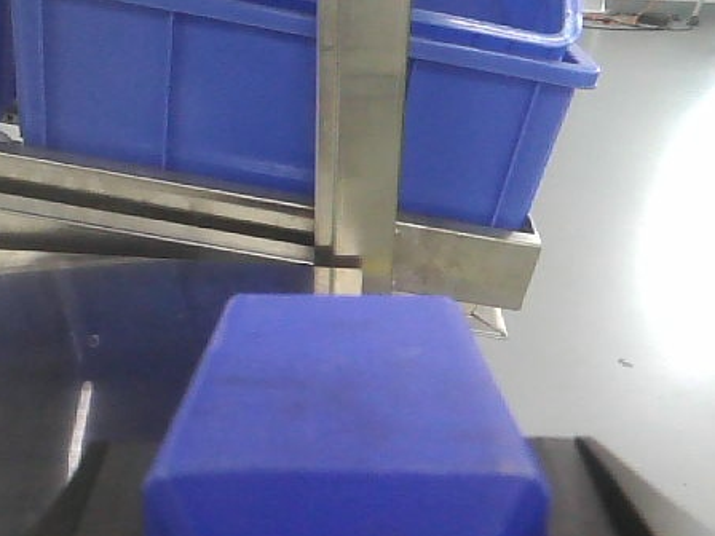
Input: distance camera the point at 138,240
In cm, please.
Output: 63.3 cm
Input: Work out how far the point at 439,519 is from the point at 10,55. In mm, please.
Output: 718 mm
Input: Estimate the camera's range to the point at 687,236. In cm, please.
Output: 219.3 cm
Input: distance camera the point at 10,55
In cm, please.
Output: 69.1 cm
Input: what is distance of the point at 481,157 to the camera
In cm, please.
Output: 65.0 cm
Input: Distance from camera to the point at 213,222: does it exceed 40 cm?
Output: Yep
